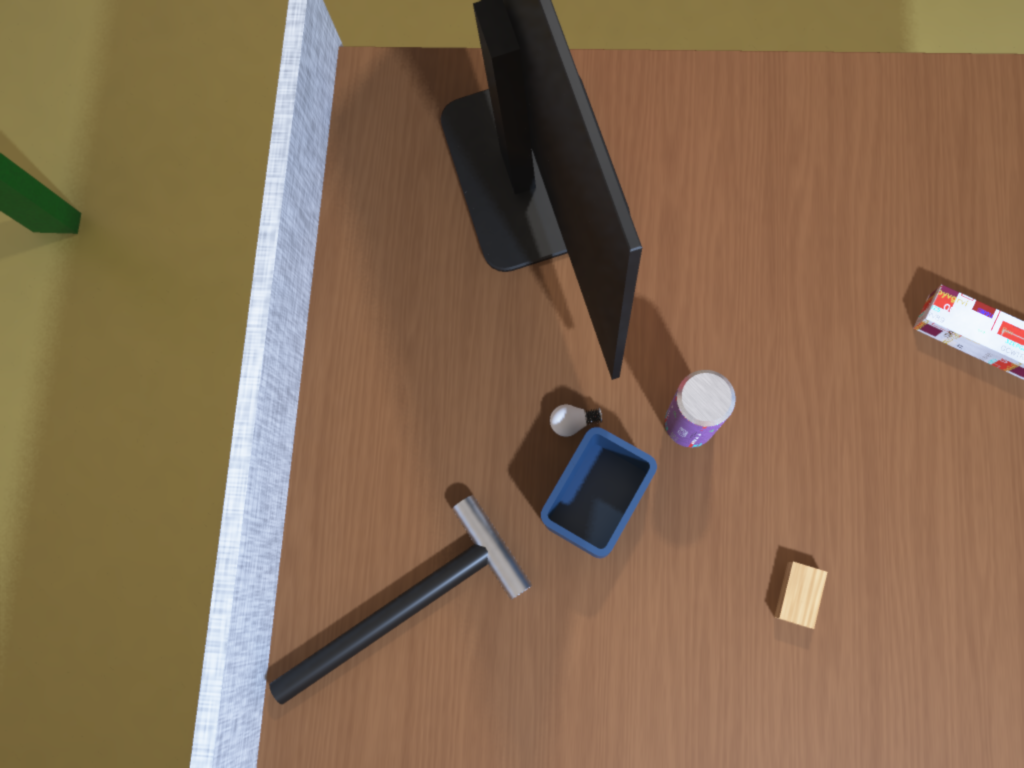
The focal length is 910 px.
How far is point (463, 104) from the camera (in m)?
1.048
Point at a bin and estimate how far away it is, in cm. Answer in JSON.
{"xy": [598, 492], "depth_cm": 94.6}
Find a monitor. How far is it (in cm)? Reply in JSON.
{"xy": [564, 157], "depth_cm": 70.6}
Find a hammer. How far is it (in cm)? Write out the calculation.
Pixel: (413, 600)
Endpoints: (271, 691), (502, 540)
Size in the image = √((502 − 271)² + (691 − 540)²) = 276 px
Actual size ≈ 27.4 cm
Depth = focal length × actual size ÷ size in the image = 910 × 27.4 ÷ 276 = 90.3 cm
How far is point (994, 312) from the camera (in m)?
0.921
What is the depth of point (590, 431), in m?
0.892
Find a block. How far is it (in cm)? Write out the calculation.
Pixel: (800, 594)
Endpoints: (794, 622), (808, 566)
Size in the image = √((808 − 794)² + (622 − 566)²) = 58 px
Actual size ≈ 5.5 cm
Depth = focal length × actual size ÷ size in the image = 910 × 5.5 ÷ 58 = 86.3 cm
